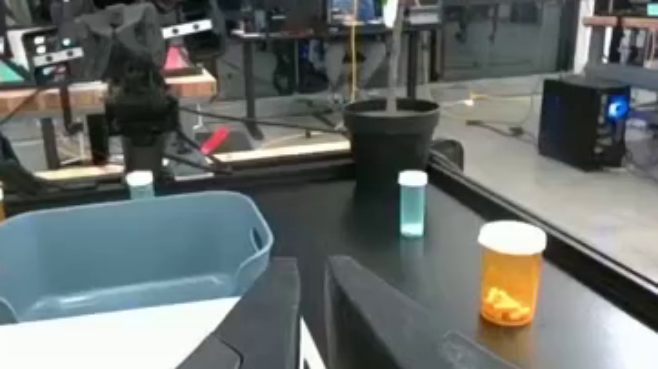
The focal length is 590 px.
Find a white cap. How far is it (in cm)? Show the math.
Pixel: (509, 237)
Opposite edges: (481, 232), (543, 243)
Span in pixels = sqrt((543 - 481)^2 + (243 - 232)^2) = 63 px
True span ≈ 4.3 cm
Distance = focal length * true span / span in pixels = 590 * 4.3 / 63 = 40.3 cm
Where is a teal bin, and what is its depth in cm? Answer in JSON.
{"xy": [157, 251], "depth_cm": 49.9}
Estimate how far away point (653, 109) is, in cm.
326.4
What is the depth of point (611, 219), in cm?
264.6
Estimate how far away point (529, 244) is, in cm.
41.3
